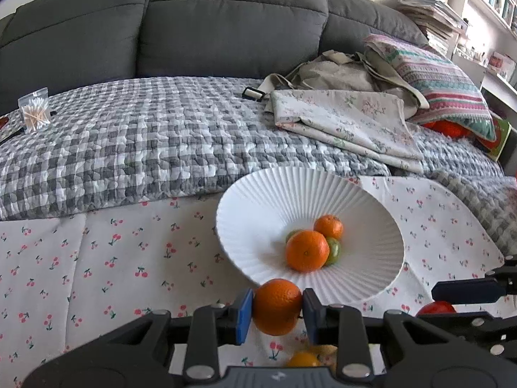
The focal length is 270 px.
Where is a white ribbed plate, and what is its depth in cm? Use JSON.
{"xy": [268, 203], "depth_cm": 32.6}
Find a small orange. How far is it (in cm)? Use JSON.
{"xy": [308, 247], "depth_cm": 24.8}
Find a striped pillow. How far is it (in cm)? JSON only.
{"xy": [454, 99], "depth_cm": 51.7}
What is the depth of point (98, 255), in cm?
25.3
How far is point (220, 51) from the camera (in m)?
0.633
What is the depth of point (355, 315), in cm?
9.4
